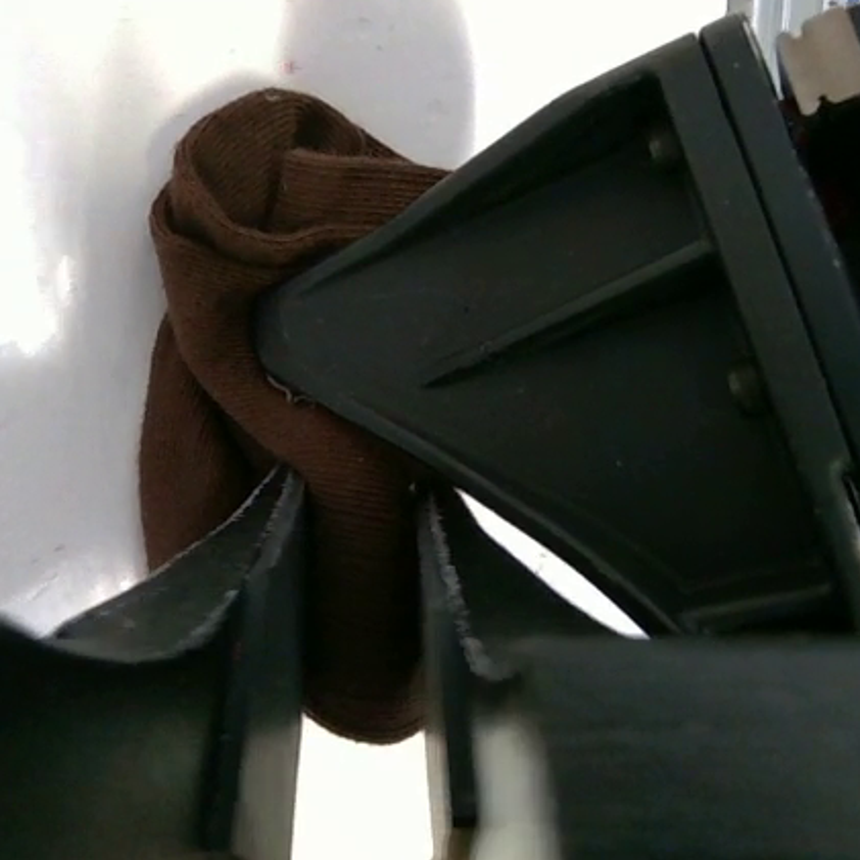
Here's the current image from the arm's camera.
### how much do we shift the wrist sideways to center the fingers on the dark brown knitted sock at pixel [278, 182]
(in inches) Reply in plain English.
With respect to the gripper tips, the lateral displacement of the dark brown knitted sock at pixel [278, 182] is 0.6 inches to the left.

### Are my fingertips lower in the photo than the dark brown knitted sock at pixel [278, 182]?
Yes.

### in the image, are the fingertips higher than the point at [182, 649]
Yes.

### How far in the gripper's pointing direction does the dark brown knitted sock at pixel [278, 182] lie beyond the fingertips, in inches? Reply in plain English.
Along the gripper's pointing direction, the dark brown knitted sock at pixel [278, 182] lies ahead of the fingertips by 1.3 inches.

